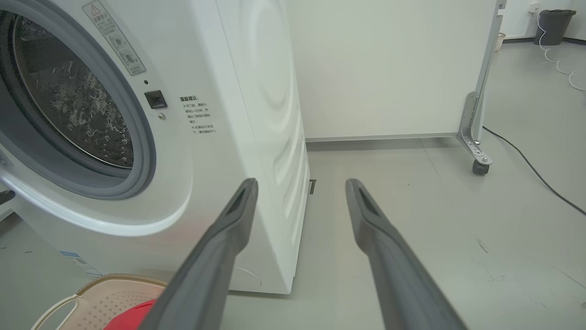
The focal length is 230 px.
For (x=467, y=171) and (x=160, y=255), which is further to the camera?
(x=467, y=171)

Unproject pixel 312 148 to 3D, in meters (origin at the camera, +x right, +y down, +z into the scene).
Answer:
(0.087, -0.069, 1.013)

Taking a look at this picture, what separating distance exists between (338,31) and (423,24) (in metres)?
0.240

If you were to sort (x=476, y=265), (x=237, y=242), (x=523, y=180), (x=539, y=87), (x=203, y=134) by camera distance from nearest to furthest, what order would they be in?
(x=237, y=242) → (x=203, y=134) → (x=476, y=265) → (x=523, y=180) → (x=539, y=87)

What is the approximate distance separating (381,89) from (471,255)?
545 mm

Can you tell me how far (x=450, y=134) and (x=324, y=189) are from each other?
0.515m

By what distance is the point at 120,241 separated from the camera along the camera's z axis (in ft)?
1.411

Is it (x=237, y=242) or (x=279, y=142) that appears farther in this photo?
(x=279, y=142)

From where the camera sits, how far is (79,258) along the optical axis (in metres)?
0.510

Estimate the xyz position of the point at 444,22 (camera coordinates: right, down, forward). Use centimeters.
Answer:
(42.9, -40.1, 61.7)

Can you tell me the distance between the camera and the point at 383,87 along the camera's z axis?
75.9cm

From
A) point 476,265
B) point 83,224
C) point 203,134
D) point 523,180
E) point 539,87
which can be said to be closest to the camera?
point 203,134

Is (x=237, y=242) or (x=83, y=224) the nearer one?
(x=237, y=242)

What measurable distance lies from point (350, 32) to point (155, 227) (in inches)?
28.36

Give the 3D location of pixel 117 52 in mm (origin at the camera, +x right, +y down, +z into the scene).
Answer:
(-191, -121, 236)

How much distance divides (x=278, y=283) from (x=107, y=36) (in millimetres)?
466

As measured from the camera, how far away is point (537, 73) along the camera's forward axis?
4.418 ft

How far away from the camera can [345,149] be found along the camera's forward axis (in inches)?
37.87

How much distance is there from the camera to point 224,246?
0.225 feet

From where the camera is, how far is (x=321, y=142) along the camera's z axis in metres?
1.038

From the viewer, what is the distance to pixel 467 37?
2.063ft

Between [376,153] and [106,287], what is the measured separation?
900 millimetres

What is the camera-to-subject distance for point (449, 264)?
0.498m
